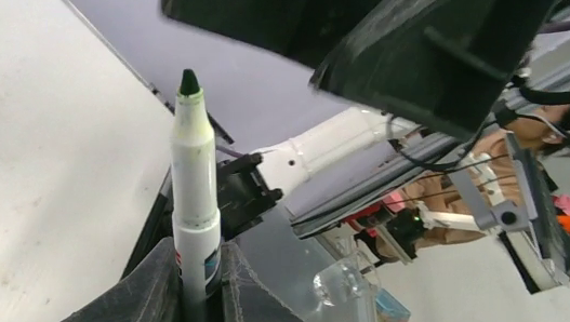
- estimated depth of the surface at (1,251): 37.5cm
- deeper of the surface at (140,321) and the surface at (322,203): the surface at (322,203)
- the surface at (440,22) z distance from camera: 15.0cm
- proximity winner the surface at (20,232) vs the surface at (222,228): the surface at (20,232)
- the surface at (532,321) range from camera: 250.2cm
